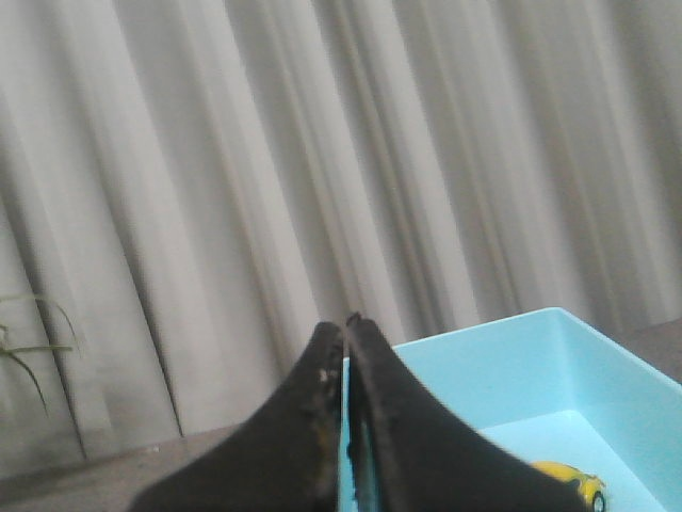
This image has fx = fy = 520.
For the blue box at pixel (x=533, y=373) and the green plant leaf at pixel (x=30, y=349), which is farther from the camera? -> green plant leaf
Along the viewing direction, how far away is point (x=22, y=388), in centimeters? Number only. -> 73.8
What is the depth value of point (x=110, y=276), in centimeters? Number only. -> 71.9
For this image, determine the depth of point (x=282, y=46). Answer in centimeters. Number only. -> 71.9
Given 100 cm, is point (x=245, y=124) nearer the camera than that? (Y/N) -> Y
